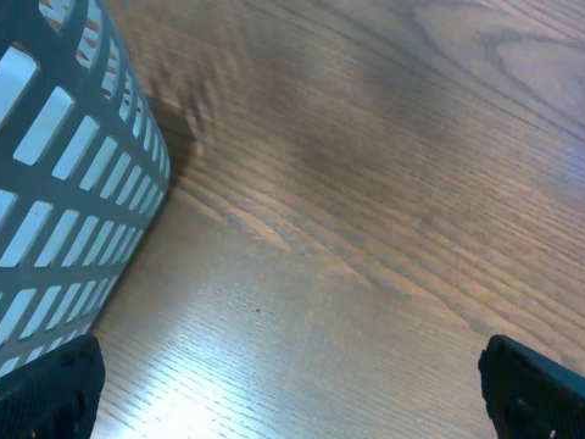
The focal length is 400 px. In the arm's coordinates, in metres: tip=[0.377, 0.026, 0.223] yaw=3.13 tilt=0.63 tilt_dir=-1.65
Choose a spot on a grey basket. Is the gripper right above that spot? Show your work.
Grey basket: at (32, 157)
Where the gripper would land: (270, 310)
Gap right in the image ≈ -0.080 m
Gap up in the image ≈ 0.056 m
Image right, in the arm's axes = (cos(yaw), sin(yaw)) = (cos(3.13), sin(3.13)) = (-1.000, 0.012)
Image up, in the arm's axes = (-sin(yaw), cos(yaw)) = (-0.012, -1.000)
Move = gap right · image right + gap up · image up = -0.080 · (-1.000, 0.012) + 0.056 · (-0.012, -1.000) = (0.079, -0.057) m
New position = tip + move = (0.377, 0.026) + (0.079, -0.057) = (0.456, -0.031) m
Distance to move = √(0.079² + (-0.057)²) = 0.097 m
Lined up (within 0.02 m)? 0.097 ≥ 0.02, so no
